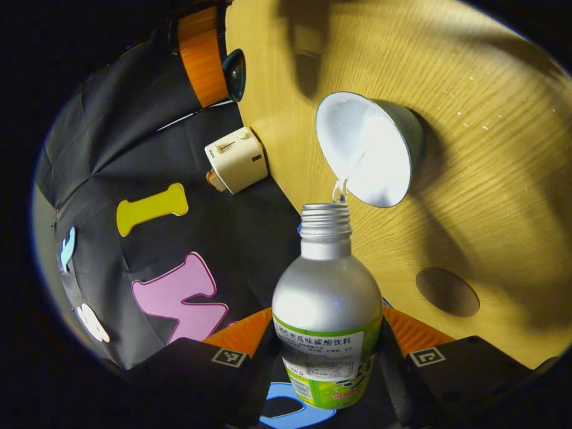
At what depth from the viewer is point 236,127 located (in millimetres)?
599

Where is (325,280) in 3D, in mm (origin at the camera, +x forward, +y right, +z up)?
(88, 18, -36)

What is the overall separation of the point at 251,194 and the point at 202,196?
16.2 cm

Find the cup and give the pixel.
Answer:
(368, 148)

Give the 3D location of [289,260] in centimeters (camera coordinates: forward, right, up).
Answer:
(55.6, 0.6, -14.9)

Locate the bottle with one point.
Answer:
[328,312]

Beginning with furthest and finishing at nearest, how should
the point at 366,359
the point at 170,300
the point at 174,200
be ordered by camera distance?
the point at 174,200 → the point at 170,300 → the point at 366,359

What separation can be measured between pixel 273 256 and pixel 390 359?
0.514 metres

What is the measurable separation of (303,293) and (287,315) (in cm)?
1.7

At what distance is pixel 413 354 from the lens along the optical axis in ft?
0.177

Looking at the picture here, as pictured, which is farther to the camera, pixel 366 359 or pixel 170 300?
pixel 170 300

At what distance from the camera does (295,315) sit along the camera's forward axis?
3.35 inches

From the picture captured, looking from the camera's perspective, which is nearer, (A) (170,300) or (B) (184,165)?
(A) (170,300)

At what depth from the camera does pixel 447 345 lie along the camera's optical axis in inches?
1.94

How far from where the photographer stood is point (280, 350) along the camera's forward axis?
0.318 ft

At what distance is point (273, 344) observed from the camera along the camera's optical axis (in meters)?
0.093

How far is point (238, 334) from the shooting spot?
0.309 feet

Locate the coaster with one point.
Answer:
(448, 292)

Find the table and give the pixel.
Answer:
(521, 175)

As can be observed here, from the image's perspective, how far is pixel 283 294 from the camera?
0.312 ft

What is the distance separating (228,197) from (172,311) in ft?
1.394
